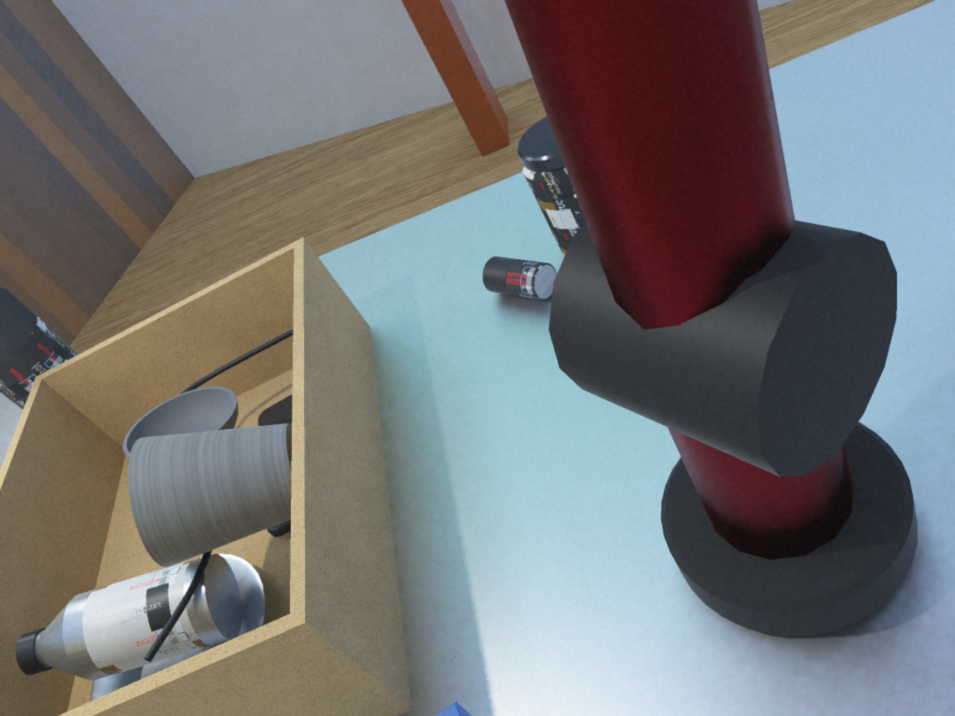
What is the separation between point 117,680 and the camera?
0.62 metres

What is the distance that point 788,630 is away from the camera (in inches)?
17.08

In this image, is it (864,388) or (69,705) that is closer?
(864,388)

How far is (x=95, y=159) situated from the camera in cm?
345.3

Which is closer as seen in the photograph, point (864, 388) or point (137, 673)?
point (864, 388)

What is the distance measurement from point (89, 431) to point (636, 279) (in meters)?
0.67

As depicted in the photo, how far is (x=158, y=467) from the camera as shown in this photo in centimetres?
52.9

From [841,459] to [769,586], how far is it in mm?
77

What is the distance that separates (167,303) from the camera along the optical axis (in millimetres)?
3131

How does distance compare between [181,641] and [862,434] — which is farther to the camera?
[181,641]

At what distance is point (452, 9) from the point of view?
2.62 meters

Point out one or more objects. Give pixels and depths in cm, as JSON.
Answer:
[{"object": "battery", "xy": [519, 277], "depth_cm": 71.4}, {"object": "cup", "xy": [209, 488], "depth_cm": 52.7}]

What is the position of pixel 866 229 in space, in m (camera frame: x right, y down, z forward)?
(0.293, -0.096, 0.615)

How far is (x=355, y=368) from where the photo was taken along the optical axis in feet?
2.33

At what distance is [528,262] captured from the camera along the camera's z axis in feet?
2.36

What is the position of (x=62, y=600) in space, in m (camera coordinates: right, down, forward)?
(-0.345, 0.202, 0.680)

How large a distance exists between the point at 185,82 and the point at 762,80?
365.8 centimetres

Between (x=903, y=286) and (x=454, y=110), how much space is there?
109.91 inches
